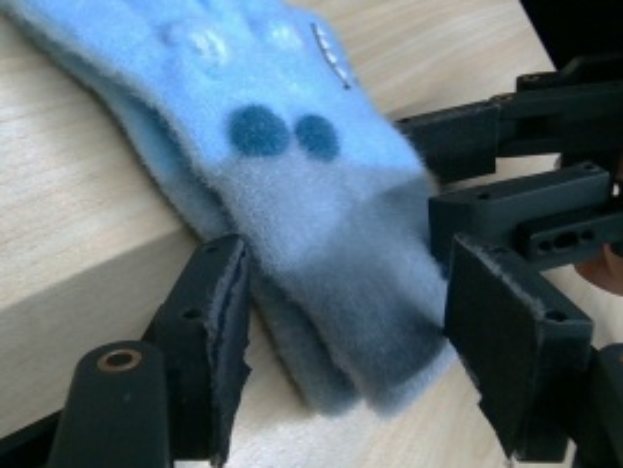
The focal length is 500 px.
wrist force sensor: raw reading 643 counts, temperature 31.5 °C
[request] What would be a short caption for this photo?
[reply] Robot gripper reaching for blue and grey knitwear
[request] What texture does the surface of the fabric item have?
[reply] Soft and fuzzy
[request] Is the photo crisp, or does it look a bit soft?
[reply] It looks a bit soft, with fine details slightly blurred.
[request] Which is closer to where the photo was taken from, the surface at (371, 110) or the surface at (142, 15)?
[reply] surface at (142, 15)
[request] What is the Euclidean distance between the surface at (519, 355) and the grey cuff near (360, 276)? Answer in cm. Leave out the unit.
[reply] 4.8
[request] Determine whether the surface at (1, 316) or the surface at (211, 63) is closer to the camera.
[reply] surface at (1, 316)
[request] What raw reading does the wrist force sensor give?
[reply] The wrist force sensor gives a raw reading of 643 counts.
